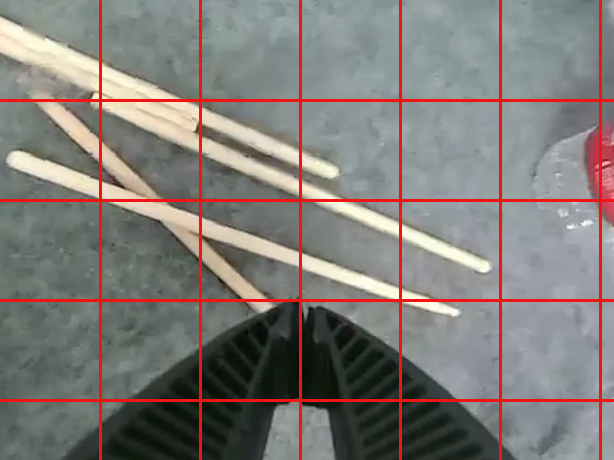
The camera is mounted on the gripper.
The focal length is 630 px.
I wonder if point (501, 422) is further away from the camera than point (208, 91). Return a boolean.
True
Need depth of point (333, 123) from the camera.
281 millimetres
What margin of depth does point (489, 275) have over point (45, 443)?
102 millimetres
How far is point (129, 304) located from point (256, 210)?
60 millimetres
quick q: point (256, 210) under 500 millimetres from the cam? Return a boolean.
True
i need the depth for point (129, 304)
225 millimetres
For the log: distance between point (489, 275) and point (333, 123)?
108 millimetres
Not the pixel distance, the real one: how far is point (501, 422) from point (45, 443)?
193 millimetres
